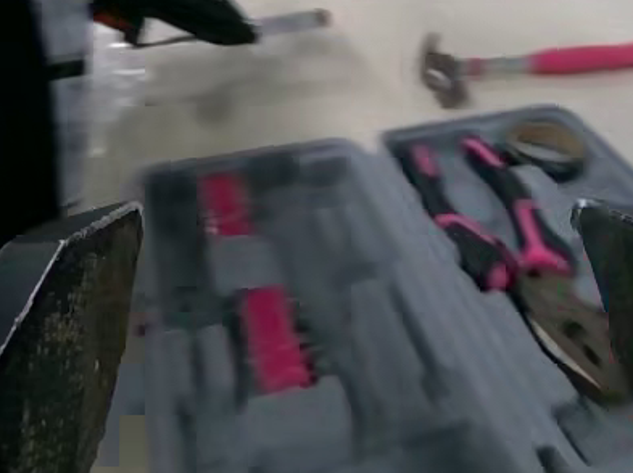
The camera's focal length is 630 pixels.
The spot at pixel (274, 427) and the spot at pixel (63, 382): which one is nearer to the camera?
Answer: The spot at pixel (63, 382).
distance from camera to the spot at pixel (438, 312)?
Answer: About 24.9 cm.
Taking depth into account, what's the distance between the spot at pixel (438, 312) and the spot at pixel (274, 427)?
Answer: About 7.7 cm.
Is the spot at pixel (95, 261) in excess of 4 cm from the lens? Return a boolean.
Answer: True
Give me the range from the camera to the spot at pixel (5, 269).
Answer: About 6.8 cm.
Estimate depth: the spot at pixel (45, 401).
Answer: About 6.6 cm.
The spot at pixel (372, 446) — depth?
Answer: About 21.9 cm.
